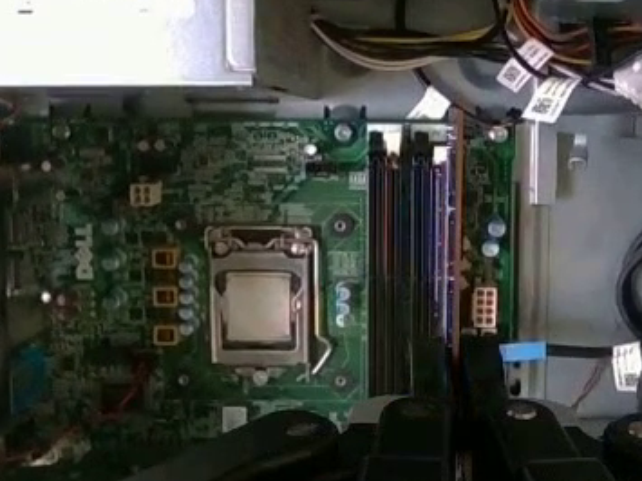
Give the depth of the CPU socket at (263, 268) relative to the camera. In inches, please. Digits only.

13.2

How much is the width of the CPU socket at (263, 268) in inches? Digits only.

2.0

